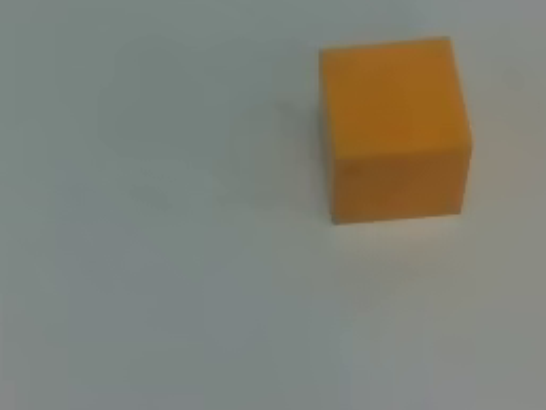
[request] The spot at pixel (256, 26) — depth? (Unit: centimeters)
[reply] 43.0 centimeters
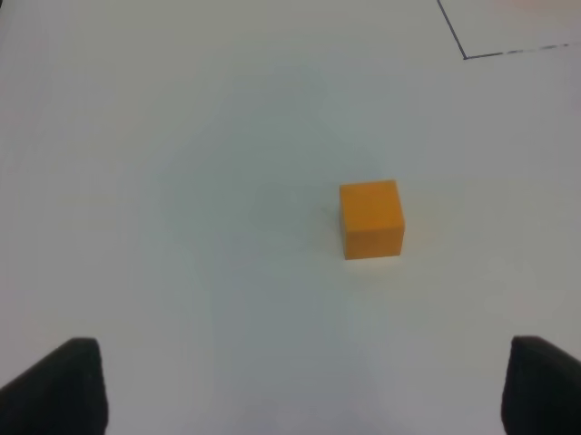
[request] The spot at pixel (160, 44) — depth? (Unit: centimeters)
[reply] 54.0 centimeters
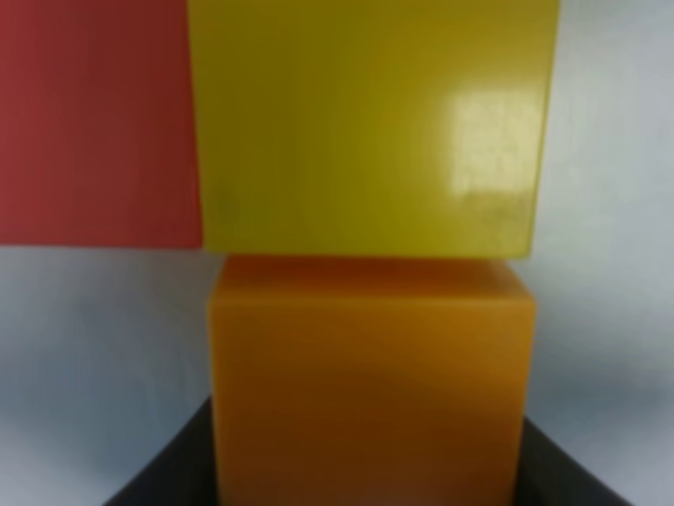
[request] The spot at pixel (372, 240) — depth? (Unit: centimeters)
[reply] 7.6 centimeters
